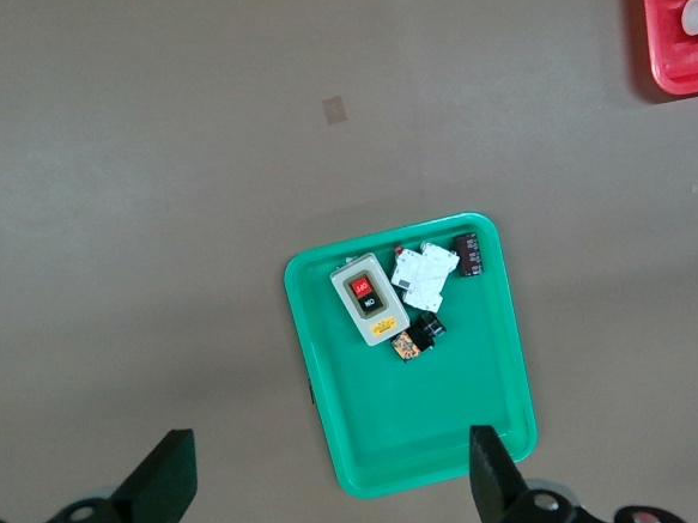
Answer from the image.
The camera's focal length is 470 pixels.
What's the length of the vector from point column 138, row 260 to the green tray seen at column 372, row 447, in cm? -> 38.2
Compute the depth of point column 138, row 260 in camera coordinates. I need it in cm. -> 57.3
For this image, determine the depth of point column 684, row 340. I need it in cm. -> 58.7
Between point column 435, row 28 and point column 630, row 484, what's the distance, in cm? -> 64.9
